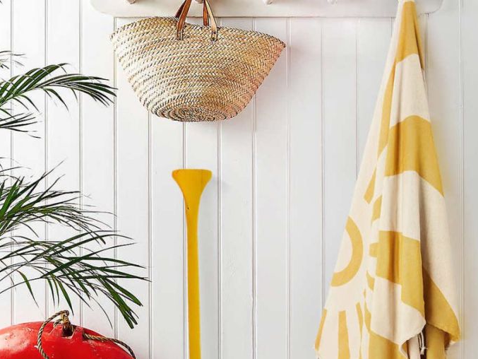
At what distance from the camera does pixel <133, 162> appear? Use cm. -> 280
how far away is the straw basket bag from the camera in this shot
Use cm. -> 258
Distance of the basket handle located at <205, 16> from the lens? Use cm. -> 265
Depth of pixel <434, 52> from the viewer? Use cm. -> 283
